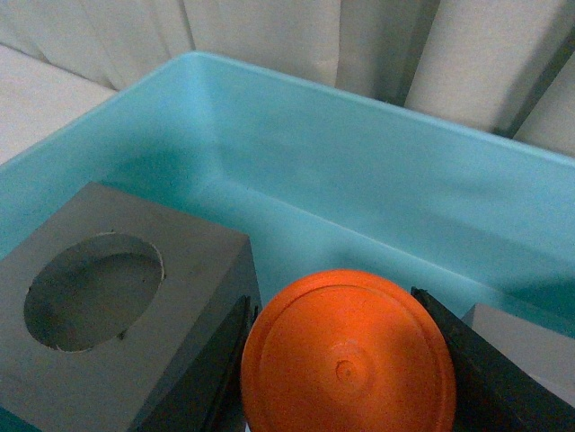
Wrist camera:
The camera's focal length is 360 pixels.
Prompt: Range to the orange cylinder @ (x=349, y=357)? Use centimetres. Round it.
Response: Looks like 8cm.

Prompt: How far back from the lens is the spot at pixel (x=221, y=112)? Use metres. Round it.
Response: Depth: 0.26m.

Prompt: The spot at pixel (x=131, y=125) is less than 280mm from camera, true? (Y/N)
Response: Y

